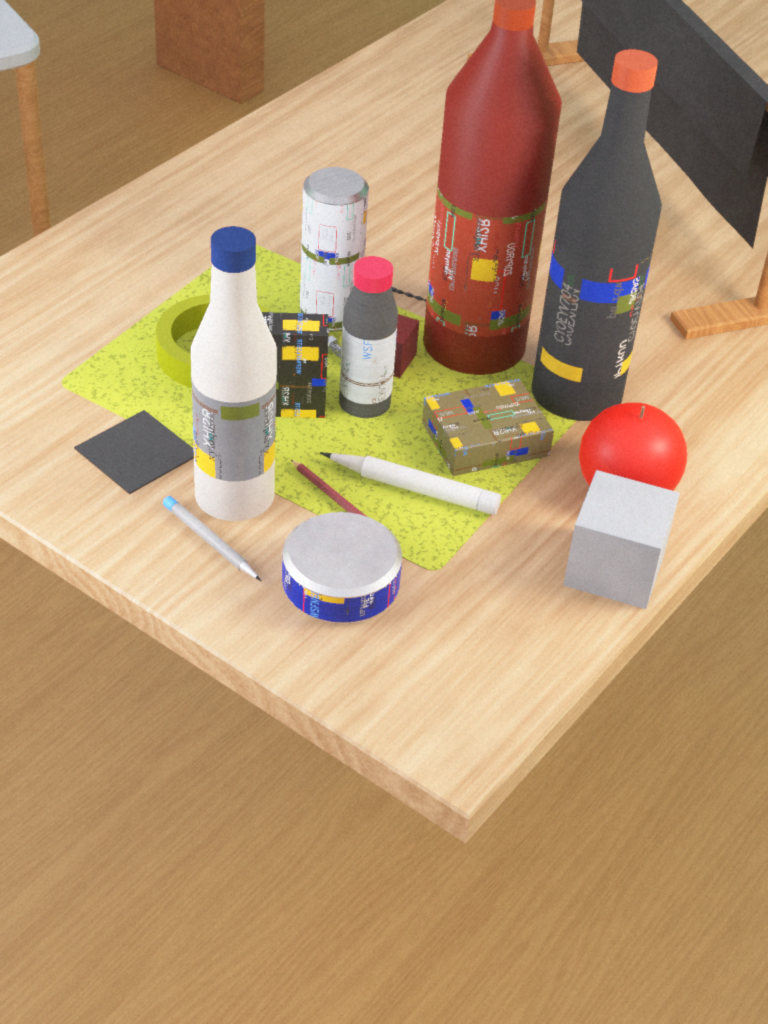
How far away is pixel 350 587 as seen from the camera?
1.14 m

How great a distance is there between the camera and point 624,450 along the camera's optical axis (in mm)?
1215

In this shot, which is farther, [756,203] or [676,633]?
[676,633]

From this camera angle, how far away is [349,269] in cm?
135.8

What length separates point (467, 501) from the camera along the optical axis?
4.078ft

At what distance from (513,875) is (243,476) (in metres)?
0.86

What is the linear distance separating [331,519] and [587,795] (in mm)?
912

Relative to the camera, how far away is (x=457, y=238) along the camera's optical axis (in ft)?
4.23

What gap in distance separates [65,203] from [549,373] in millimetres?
1717

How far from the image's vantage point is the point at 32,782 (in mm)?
1952

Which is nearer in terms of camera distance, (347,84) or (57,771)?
(347,84)

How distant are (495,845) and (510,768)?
34.59 inches

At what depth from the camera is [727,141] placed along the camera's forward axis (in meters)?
1.43

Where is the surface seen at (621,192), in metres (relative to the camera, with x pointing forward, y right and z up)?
(1.199, 0.173, 0.233)

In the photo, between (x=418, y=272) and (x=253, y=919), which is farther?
(x=253, y=919)

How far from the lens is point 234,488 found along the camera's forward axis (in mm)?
1206

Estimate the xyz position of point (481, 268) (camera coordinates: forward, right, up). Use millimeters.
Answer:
(1298, 77, 192)
